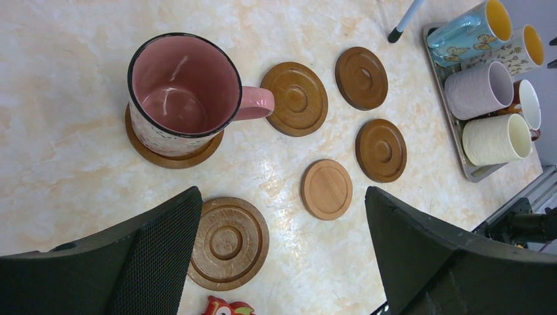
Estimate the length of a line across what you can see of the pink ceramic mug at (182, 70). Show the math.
True size: about 8.7 cm
Opposite edges: (165, 34), (214, 136)
Size in the image = sqrt((214 - 165)^2 + (136 - 34)^2) = 113 px
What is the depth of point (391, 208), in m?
0.115
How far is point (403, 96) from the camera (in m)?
0.534
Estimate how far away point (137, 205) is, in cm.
30.7
